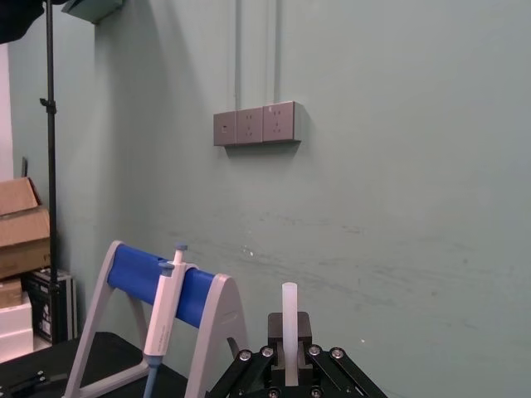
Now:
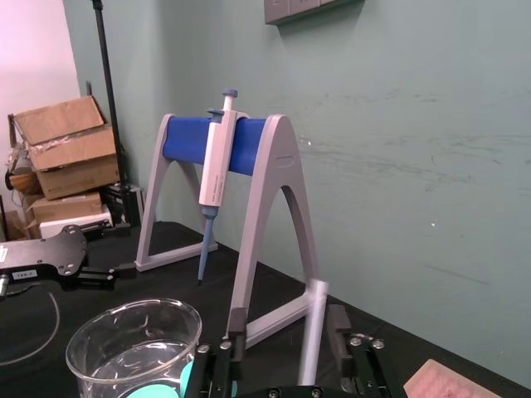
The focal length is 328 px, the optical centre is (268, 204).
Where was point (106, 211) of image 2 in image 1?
[26, 302]
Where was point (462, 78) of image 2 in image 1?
[379, 218]
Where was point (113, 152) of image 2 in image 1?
[45, 236]
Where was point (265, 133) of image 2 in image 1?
[212, 292]
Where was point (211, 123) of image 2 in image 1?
[162, 276]
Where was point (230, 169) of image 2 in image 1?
[177, 316]
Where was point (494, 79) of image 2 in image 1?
[402, 223]
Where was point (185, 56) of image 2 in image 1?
[134, 155]
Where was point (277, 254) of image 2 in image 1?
[217, 360]
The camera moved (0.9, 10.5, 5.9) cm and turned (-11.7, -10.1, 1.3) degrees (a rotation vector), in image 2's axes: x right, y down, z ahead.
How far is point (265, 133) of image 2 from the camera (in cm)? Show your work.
In image 1: (212, 292)
Lens distortion: small
Without the rotation = (212, 292) rotated by (11.7, 10.1, -1.3) degrees = (273, 223)
Disparity in y = 223 − 133 = 90 px
Pixels from centre = 223 − 204 = 19 px
Depth = (focal length × move down − pixels from centre × move ahead) / disparity = (328 × 10.5 − 19 × 5.9) / 90 = (3444 − 112.1) / 90 = 3331.9 / 90 = 37.0 cm
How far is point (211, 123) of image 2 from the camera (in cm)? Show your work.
In image 1: (162, 276)
Lens distortion: small
Without the rotation = (162, 276) rotated by (11.7, 10.1, -1.3) degrees = (226, 208)
Disparity in y = 208 − 123 = 85 px
Pixels from centre = 208 − 204 = 4 px
Depth = (focal length × move down − pixels from centre × move ahead) / disparity = (328 × 10.5 − 4 × 5.9) / 85 = (3444 − 23.6) / 85 = 3420.4 / 85 = 40.2 cm
